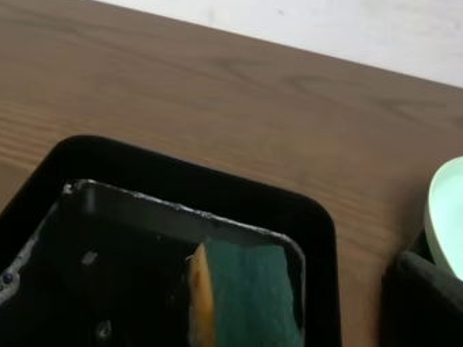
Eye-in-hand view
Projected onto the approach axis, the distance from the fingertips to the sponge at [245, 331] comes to 7.8 centimeters.
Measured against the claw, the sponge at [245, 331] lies right.
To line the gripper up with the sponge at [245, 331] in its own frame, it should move 2.8 centimeters to the right and 11.7 centimeters down.
